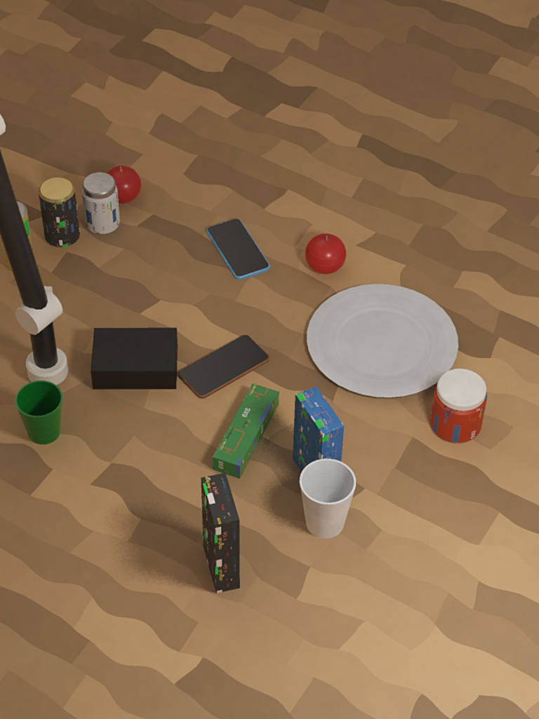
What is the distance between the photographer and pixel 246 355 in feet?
8.765

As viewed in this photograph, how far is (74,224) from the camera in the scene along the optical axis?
2819 millimetres

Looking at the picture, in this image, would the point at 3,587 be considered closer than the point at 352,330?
Yes

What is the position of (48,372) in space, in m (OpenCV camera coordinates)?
(-0.377, 0.022, 2.606)

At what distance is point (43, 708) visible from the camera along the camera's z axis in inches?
87.94

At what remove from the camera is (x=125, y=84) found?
124.44 inches

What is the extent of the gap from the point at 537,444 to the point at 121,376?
0.710 meters

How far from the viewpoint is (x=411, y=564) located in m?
2.404

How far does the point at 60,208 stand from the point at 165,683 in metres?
0.934

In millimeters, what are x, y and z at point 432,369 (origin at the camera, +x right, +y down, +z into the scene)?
(282, 18, 2652)

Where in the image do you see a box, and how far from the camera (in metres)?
(134,359), 2.608 metres

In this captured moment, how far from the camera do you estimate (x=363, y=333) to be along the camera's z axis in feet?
8.904

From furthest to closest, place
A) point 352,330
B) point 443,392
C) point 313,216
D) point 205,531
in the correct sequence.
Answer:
point 313,216 > point 352,330 > point 443,392 > point 205,531

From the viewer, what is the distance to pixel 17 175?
297.7cm

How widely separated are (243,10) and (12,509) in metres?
1.369

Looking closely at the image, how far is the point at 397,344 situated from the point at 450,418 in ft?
0.767

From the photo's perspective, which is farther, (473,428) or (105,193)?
(105,193)

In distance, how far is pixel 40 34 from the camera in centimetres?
326.5
